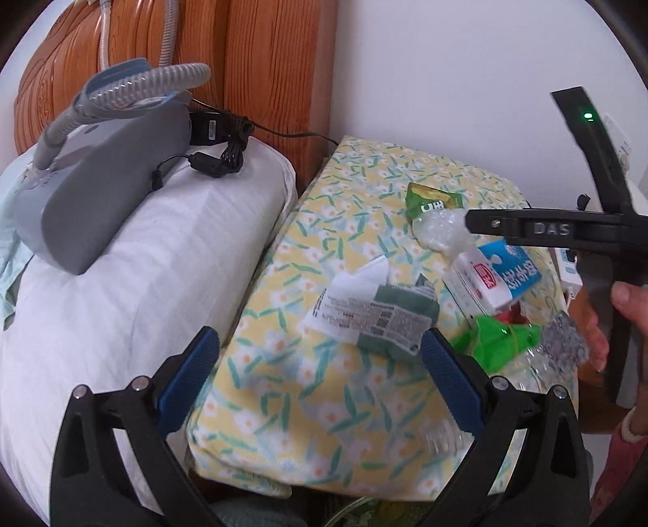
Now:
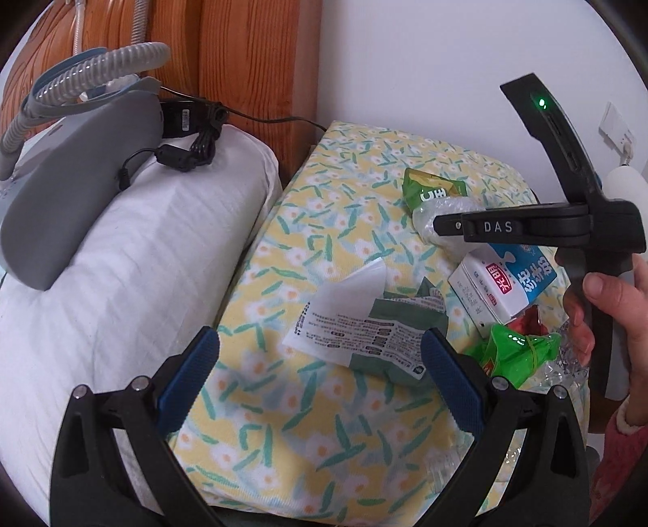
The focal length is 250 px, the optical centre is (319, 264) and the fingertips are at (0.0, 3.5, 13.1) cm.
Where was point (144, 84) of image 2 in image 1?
[180, 96]
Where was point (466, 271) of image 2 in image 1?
[457, 270]
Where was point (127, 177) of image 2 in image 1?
[160, 178]
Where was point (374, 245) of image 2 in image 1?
[379, 248]
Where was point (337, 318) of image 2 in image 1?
[348, 301]
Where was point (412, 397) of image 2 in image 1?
[409, 375]
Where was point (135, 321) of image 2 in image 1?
[174, 301]
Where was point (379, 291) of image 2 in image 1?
[382, 285]
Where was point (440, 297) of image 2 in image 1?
[432, 288]
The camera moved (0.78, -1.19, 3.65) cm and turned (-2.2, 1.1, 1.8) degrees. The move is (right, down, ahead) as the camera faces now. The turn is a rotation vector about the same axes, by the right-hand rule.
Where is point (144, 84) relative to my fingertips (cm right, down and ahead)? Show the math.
Same point in image 1: (180, 96)
Lens distortion: too large to triangulate
Depth ≈ 14.4 cm
Right of the camera ≈ -16.5 cm
Down from the camera ≈ -17.0 cm
From the fingertips = (right, down, depth) - fingertips = (-16.5, -17.0, 14.4) - (0.0, 3.5, 13.1) = (-16.5, -20.5, 1.3) cm
Between the fingers? no
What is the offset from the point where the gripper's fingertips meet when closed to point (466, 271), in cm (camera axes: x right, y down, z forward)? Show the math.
Same point in image 1: (457, 270)
Lens distortion: too large to triangulate
Depth ≈ 17.3 cm
Right of the camera ≈ 11.6 cm
Down from the camera ≈ 0.6 cm
From the fingertips = (right, down, depth) - fingertips = (11.6, 0.6, 17.3) - (0.0, 3.5, 13.1) = (11.6, -2.9, 4.2) cm
Between the fingers? no
